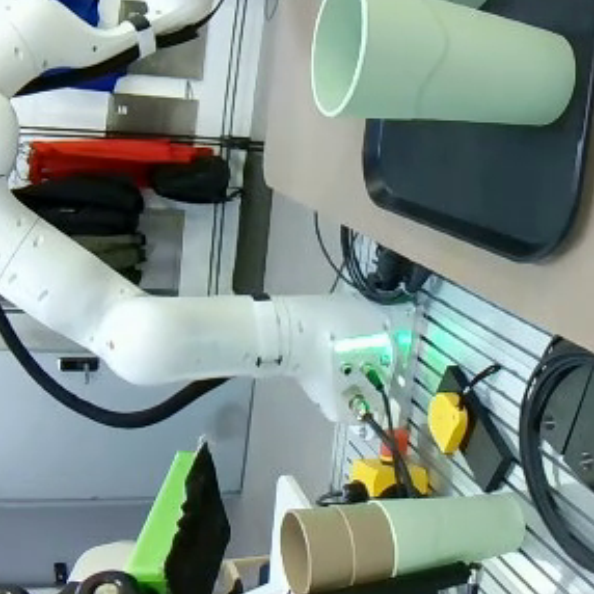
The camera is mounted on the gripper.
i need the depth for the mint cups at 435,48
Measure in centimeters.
42.7 cm.
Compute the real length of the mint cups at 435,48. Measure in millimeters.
175 mm.
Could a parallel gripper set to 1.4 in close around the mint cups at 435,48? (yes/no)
No.
